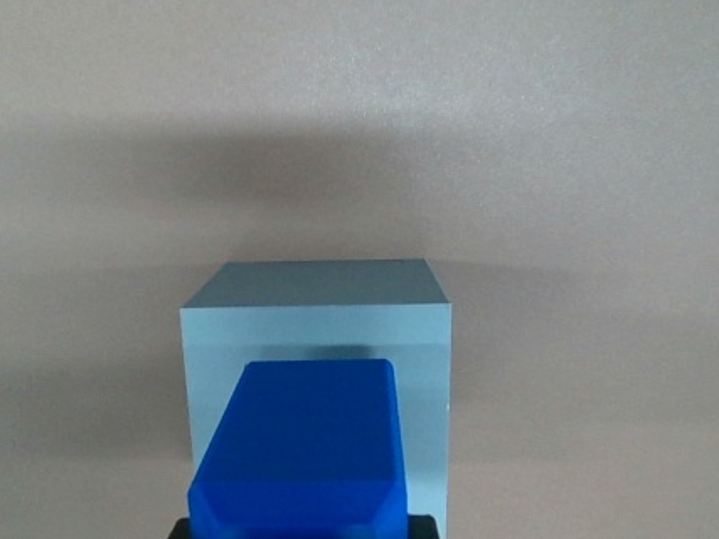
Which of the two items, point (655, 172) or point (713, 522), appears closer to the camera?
point (655, 172)

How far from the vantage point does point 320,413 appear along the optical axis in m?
0.171

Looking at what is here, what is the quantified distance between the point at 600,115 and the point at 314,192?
0.128 m

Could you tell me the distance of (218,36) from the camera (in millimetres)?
275

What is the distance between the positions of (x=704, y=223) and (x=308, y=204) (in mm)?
177

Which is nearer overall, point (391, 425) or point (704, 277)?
point (391, 425)

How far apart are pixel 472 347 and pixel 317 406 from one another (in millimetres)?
142

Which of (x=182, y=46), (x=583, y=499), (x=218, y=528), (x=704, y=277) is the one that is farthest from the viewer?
(x=583, y=499)

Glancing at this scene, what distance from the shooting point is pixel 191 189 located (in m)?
0.287

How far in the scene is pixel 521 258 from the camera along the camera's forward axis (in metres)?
0.295

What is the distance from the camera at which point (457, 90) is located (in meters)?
0.281

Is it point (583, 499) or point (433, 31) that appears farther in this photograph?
point (583, 499)

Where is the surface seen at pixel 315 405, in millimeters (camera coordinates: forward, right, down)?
(176, -12, 37)

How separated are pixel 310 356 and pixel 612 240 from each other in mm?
155

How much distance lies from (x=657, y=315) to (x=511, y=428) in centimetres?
8.6

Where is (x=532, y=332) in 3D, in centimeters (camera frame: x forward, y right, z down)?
(30.1, 8.0, 3.0)

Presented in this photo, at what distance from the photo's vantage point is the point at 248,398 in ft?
0.591

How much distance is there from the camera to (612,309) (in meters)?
0.299

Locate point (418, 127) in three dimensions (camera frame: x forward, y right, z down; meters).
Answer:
(0.283, 0.025, -0.061)

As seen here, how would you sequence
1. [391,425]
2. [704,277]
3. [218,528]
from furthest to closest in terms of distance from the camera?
[704,277] → [391,425] → [218,528]

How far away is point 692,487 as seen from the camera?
1.042 ft

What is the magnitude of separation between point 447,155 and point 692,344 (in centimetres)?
14.6

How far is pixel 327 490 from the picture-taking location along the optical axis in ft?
0.446
